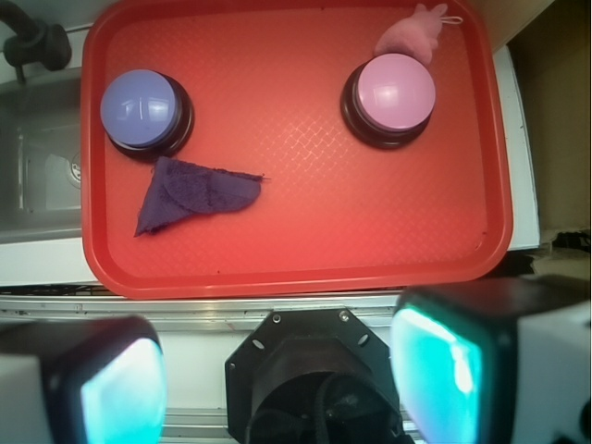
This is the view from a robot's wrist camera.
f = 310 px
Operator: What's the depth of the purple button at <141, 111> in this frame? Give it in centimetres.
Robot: 26 centimetres
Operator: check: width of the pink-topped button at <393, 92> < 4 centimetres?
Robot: no
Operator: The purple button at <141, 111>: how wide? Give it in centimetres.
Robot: 7 centimetres
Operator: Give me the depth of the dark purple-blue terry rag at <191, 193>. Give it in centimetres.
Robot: 27 centimetres
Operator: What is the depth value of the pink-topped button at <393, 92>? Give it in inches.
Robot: 10 inches
